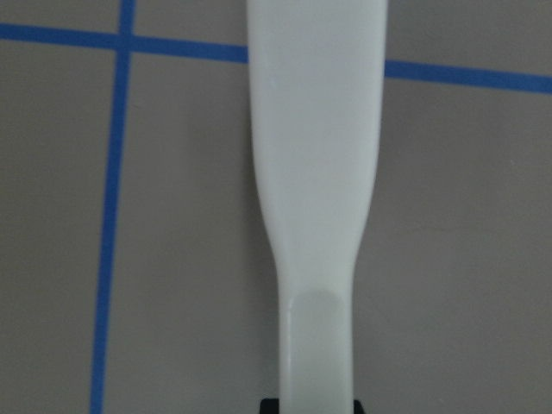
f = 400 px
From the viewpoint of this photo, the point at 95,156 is 25.2 cm away.
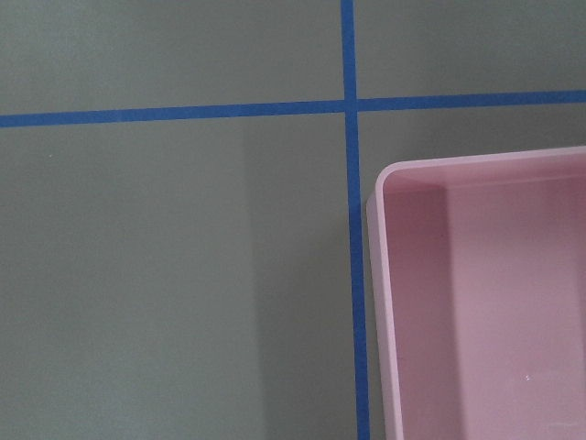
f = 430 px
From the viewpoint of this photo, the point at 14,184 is 34.9 cm away.
